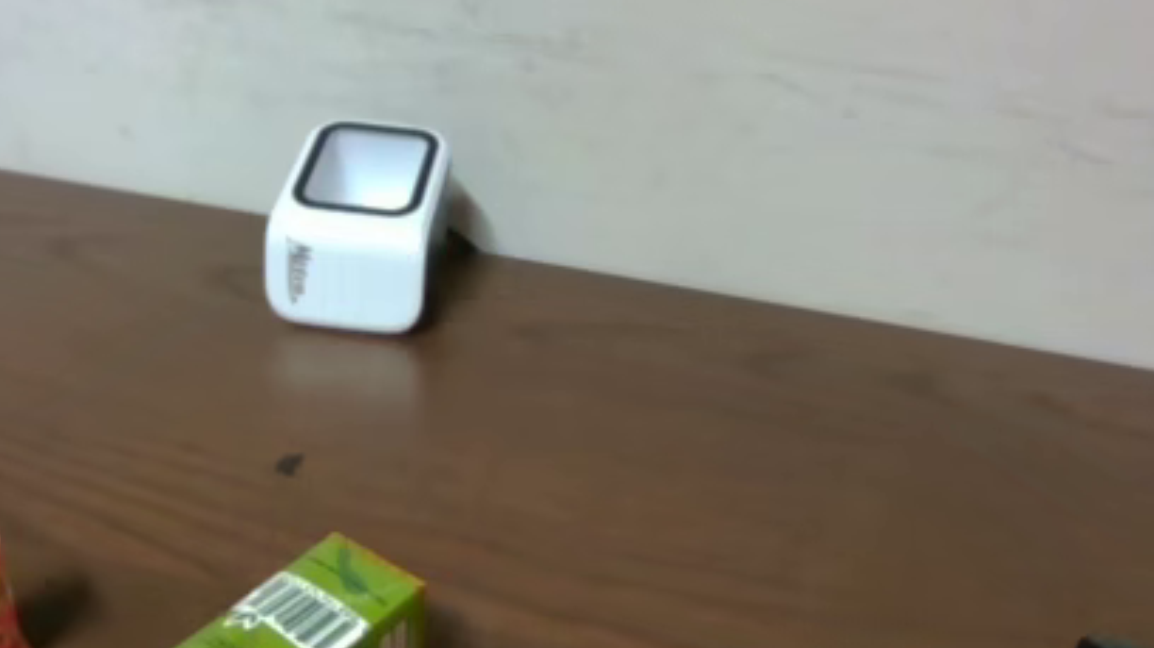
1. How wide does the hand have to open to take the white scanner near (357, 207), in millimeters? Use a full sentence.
In reality, the white scanner near (357, 207) is 88 millimeters wide.
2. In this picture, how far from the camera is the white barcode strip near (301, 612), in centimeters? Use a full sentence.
Looking through the camera, the white barcode strip near (301, 612) is about 24.5 centimeters away.
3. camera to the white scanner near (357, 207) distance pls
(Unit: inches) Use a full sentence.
The white scanner near (357, 207) lies at roughly 19.1 inches from the camera.
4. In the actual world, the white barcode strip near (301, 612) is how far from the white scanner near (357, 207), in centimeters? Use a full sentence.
The white scanner near (357, 207) lies at a distance from the white barcode strip near (301, 612) of about 29.1 centimeters.
